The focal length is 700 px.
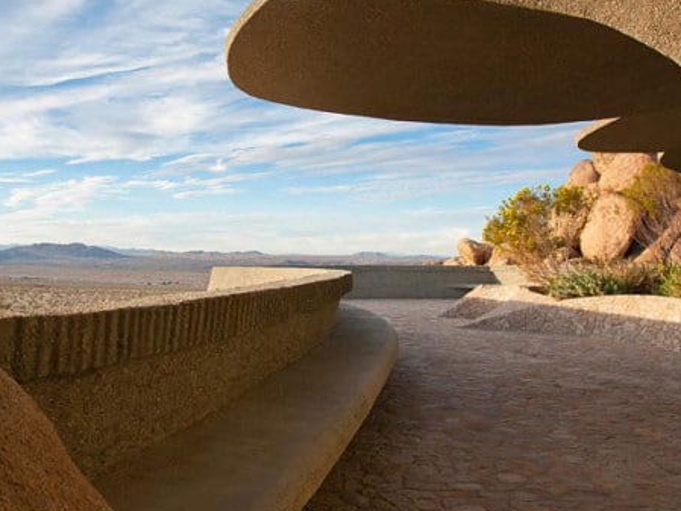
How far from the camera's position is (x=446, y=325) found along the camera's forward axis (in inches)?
502

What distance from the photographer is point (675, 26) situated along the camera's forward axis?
15.0ft

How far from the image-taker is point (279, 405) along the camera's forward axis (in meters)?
4.19

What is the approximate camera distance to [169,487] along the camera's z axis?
278 centimetres

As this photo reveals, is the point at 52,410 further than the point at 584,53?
No

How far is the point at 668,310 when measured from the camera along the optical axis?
1027 centimetres

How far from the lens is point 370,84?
7921mm

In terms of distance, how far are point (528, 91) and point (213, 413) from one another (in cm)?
620

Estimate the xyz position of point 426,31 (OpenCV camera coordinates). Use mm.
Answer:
(785, -2064, 6402)

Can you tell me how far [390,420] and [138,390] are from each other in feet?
9.88

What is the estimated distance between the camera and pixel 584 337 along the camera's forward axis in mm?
10949

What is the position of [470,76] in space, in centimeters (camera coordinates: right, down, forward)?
(146, -202, 790)

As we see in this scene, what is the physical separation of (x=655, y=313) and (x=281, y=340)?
7.35 meters

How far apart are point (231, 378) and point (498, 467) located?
5.94ft

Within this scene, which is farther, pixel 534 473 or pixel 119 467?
pixel 534 473

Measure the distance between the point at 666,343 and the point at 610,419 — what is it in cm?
465

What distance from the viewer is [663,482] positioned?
4356mm

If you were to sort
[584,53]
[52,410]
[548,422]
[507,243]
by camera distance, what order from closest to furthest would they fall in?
[52,410], [548,422], [584,53], [507,243]

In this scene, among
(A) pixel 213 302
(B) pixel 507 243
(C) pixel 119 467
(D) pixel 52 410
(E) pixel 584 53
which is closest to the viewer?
(D) pixel 52 410

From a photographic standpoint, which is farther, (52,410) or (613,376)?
(613,376)

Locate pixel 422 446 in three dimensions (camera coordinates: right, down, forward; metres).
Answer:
(0.56, 1.32, 4.96)

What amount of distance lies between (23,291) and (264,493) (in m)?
21.5

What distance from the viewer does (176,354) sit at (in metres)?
3.27
